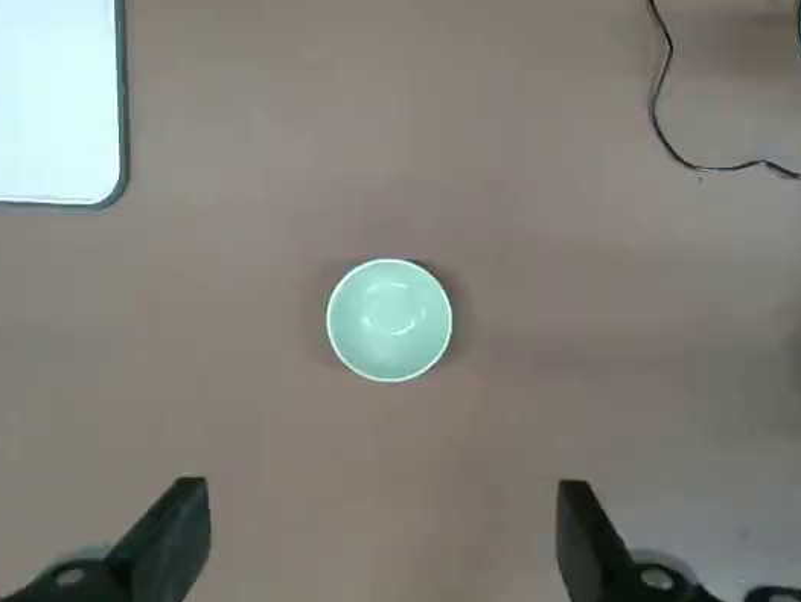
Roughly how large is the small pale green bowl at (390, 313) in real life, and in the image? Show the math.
Physical size ≈ 12.3 cm
Opposite edges: (326, 320), (451, 320)
Apparent size = 451 - 326 = 125 px
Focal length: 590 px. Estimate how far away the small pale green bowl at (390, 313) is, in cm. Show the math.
Distance from the camera = focal length * physical size / apparent size = 590 * 12.3 / 125 = 58.1 cm
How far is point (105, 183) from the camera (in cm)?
60.0
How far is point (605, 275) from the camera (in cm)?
60.9
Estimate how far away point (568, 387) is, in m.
0.627
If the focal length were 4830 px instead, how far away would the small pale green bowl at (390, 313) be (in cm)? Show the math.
Distance from the camera = focal length * physical size / apparent size = 4830 * 12.3 / 125 = 475.3 cm
